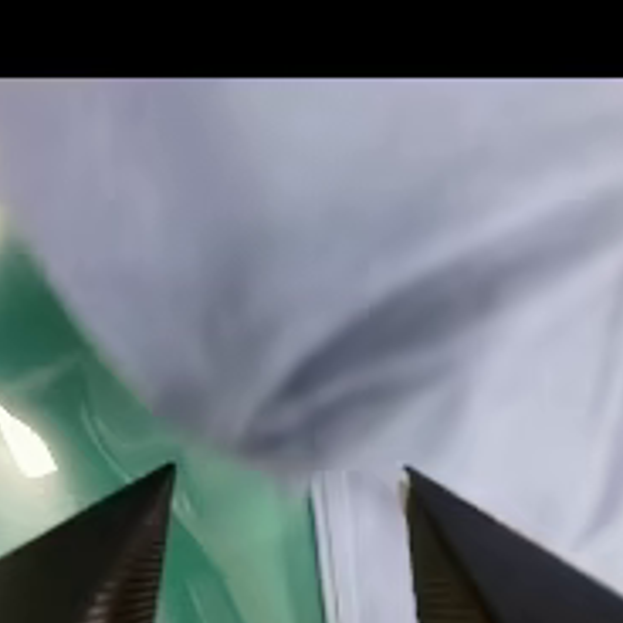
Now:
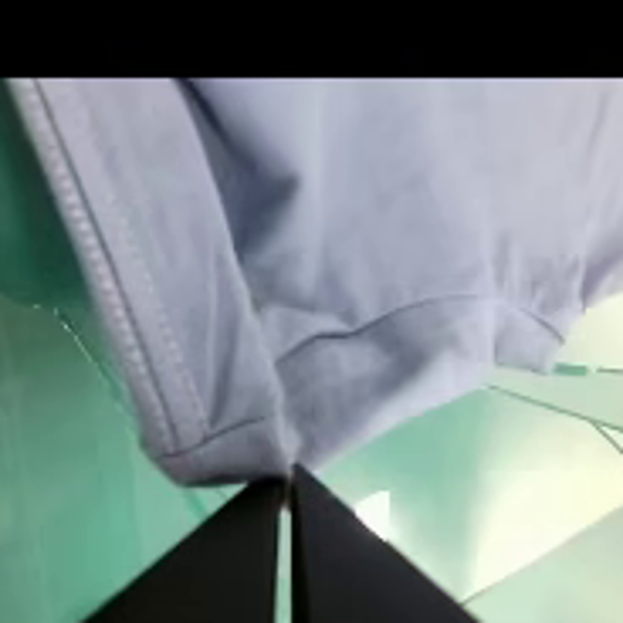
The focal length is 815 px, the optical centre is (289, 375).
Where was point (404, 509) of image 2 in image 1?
out of view
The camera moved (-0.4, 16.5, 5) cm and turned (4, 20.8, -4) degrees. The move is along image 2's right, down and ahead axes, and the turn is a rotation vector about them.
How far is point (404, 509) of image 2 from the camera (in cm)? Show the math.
Same point in image 1: out of view, so can't triangulate
Estimated depth ≈ 37.9 cm
